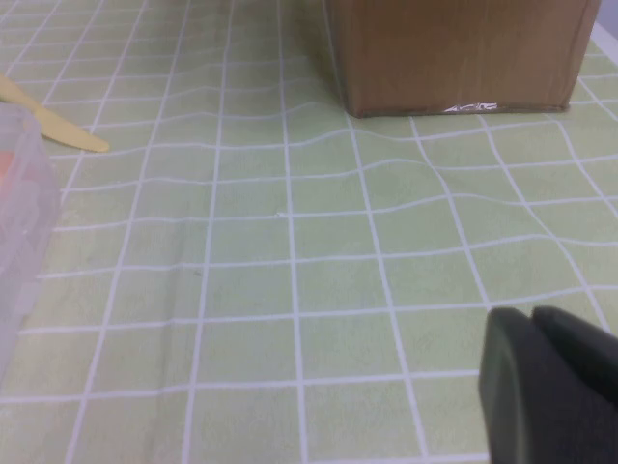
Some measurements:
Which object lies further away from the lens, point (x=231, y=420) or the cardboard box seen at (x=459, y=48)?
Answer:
The cardboard box seen at (x=459, y=48) is more distant.
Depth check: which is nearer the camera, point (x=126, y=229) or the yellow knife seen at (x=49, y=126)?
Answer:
Point (x=126, y=229), I think.
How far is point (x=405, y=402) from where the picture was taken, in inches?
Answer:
Point (x=405, y=402) sits about 10.1in away.
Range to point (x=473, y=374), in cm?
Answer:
I'd say 26.7cm.
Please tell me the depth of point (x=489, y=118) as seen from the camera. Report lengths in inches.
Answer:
16.8in.
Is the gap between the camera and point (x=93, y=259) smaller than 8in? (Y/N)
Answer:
N.
